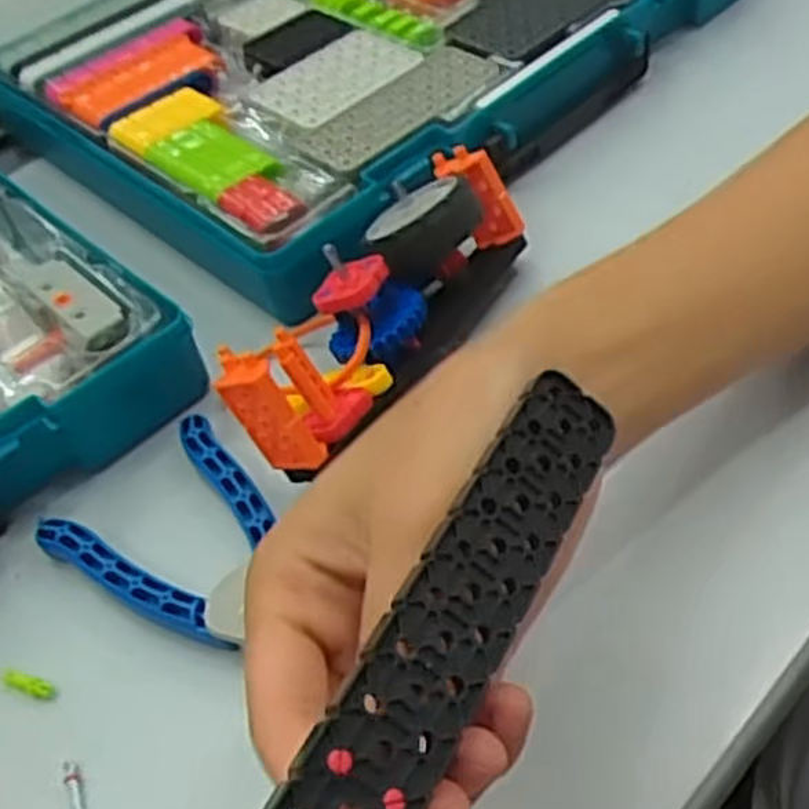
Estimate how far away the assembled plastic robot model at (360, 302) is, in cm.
36.7
